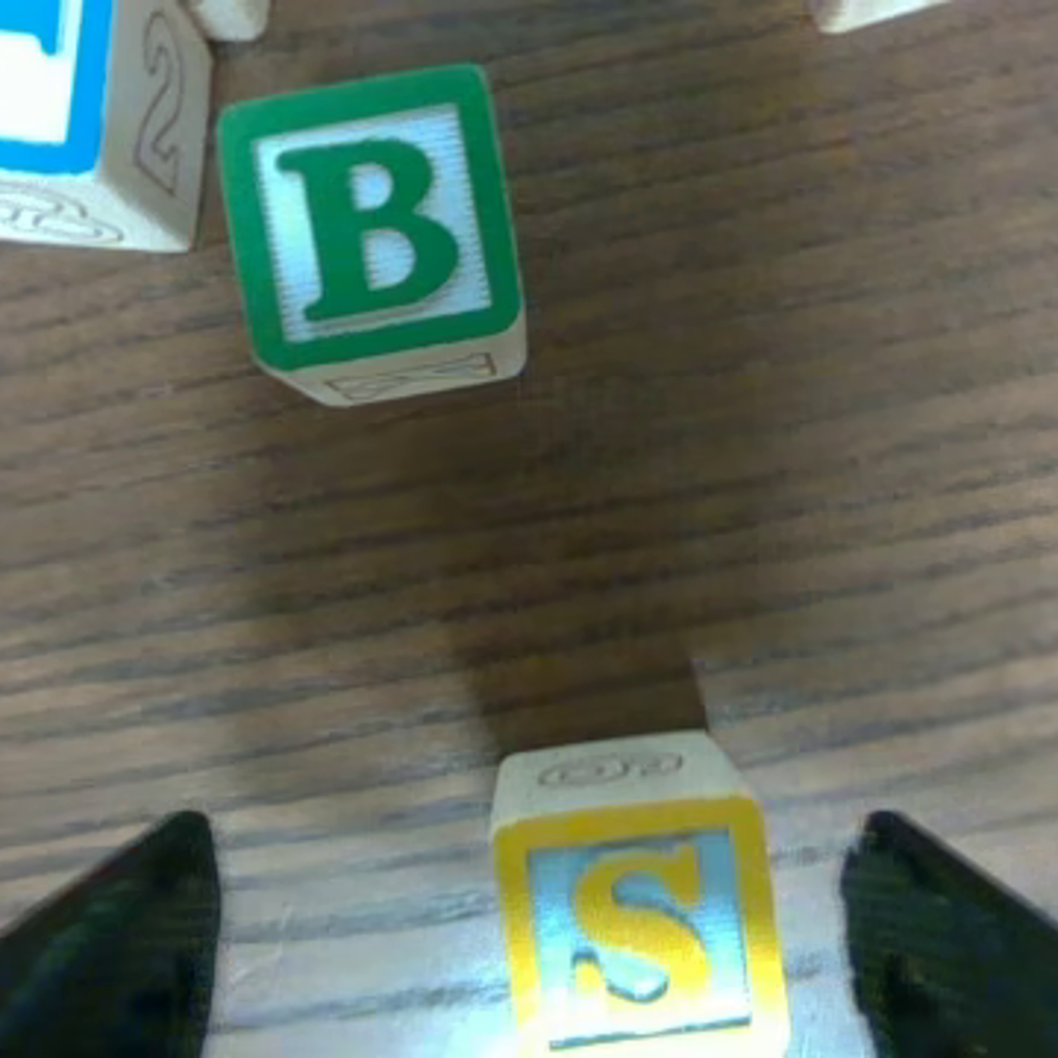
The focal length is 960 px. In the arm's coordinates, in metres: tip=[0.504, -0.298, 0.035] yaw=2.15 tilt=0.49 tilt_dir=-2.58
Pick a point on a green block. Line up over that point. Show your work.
Green block: at (362, 171)
Going straight down, the gripper lands at: (514, 844)
Gap right in the picture ≈ -0.017 m
Gap up in the picture ≈ 0.072 m
Picture right, in the arm's axes = (cos(yaw), sin(yaw)) = (cos(2.15), sin(2.15)) = (-0.547, 0.837)
Picture up, in the arm's axes = (-sin(yaw), cos(yaw)) = (-0.837, -0.547)
Move = gap right * picture right + gap up * picture up = -0.017 * (-0.547, 0.837) + 0.072 * (-0.837, -0.547) = (-0.051, -0.054) m
Target = tip + move = (0.504, -0.298) + (-0.051, -0.054) = (0.453, -0.352) m
Length of the move = sqrt((-0.051)^2 + (-0.054)^2) = 0.074 m
Lined up before moving (within 0.02 m)? 0.074 >= 0.02, so no
